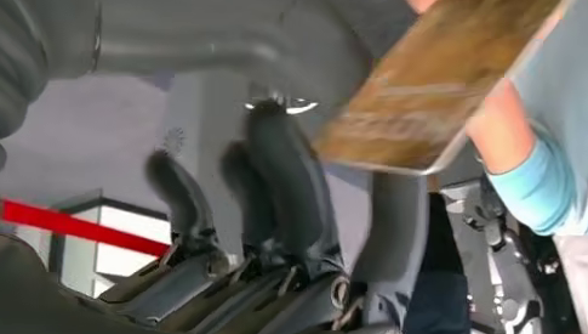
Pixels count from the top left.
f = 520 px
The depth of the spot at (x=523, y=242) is 1.69m.
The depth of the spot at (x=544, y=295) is 1.60m.
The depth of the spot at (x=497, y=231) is 1.71m.
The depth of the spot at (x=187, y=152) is 1.54m.
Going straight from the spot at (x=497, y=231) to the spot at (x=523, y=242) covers 0.09m.
